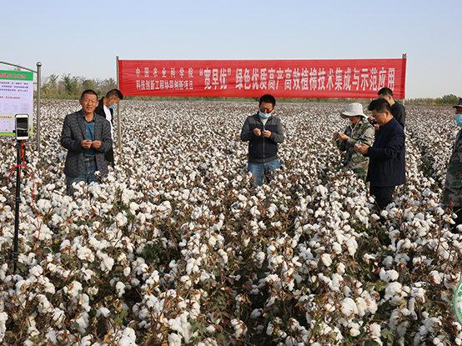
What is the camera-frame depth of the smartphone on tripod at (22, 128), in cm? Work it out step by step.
Opposite edges: (22, 113), (22, 140)
Real size parallel to the image plane: about 24.9 cm
Apparent size = 140 - 113 = 27 px
Focal length: about 390 px
Distance from the camera = focal length * real size / apparent size = 390 * 24.9 / 27 = 359.7 cm
